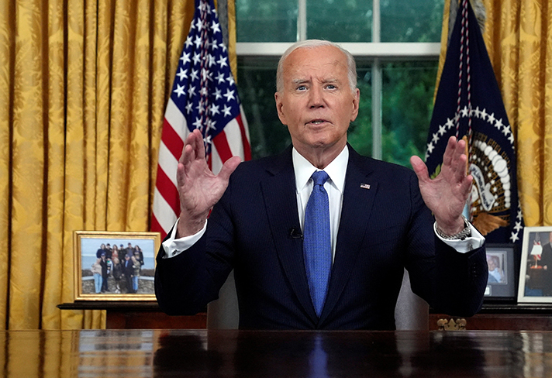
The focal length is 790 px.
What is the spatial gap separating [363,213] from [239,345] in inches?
35.3

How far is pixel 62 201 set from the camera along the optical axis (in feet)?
12.4

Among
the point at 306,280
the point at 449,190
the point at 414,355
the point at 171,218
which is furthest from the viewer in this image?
the point at 171,218

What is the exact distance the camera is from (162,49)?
379 centimetres

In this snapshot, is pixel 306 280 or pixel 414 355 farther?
pixel 306 280

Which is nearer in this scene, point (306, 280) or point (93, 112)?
point (306, 280)

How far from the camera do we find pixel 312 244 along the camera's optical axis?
213 cm

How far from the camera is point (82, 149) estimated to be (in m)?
3.78

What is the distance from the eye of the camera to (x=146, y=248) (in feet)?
11.2

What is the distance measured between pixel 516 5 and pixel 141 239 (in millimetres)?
2059

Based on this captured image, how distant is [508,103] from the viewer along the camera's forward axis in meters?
3.65

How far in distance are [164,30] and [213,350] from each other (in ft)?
9.11

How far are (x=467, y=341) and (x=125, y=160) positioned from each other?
264cm

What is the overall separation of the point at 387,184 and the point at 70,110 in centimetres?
204

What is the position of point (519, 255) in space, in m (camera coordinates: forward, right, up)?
(3.37, 1.06, -0.29)

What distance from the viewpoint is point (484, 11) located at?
11.9 ft

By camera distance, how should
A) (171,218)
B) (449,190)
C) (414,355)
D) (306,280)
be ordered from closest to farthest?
(414,355) → (449,190) → (306,280) → (171,218)

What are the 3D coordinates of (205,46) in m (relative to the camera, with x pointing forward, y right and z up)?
(3.74, -0.33, 0.67)

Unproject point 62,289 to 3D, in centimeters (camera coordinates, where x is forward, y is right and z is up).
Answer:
(373, -99, -47)

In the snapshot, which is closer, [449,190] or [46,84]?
[449,190]

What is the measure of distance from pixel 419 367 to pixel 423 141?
3182 mm

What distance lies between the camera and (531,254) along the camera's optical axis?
3312mm

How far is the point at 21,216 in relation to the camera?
374 centimetres
